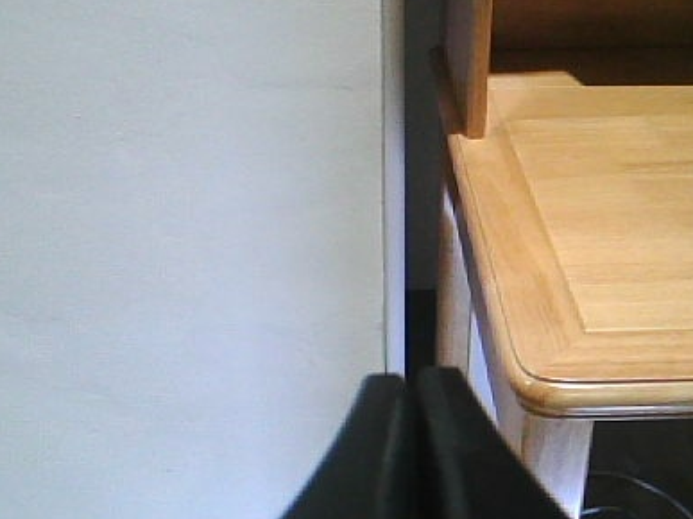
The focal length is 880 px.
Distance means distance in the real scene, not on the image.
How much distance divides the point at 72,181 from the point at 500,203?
0.343 m

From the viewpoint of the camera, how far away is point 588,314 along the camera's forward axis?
0.481 meters

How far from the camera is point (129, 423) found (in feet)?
2.755

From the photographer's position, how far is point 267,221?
2.399 feet

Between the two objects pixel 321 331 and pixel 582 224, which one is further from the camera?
pixel 321 331

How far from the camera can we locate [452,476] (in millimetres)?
90

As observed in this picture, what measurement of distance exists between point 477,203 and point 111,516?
518 millimetres

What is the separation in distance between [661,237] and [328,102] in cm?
26.9

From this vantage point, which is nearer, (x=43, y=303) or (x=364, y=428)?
(x=364, y=428)

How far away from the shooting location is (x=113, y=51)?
659 mm

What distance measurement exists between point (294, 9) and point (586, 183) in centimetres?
24.5

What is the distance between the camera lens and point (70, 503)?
0.889 meters

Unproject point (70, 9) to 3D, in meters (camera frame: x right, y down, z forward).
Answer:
(-0.197, -0.179, 0.643)

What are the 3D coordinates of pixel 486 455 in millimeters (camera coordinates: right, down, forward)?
(15, 20, 93)

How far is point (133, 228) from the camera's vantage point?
73.7cm

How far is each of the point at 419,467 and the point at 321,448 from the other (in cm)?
76.8

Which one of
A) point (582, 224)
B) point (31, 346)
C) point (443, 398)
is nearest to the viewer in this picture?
point (443, 398)

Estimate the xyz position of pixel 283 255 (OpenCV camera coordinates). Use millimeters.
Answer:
(-52, -4, 749)

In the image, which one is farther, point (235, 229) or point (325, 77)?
point (235, 229)

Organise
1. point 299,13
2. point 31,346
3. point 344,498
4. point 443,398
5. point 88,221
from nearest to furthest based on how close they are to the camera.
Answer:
point 344,498, point 443,398, point 299,13, point 88,221, point 31,346

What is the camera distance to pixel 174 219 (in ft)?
2.401

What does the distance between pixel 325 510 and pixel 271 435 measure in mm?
777

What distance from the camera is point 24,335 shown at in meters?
0.792
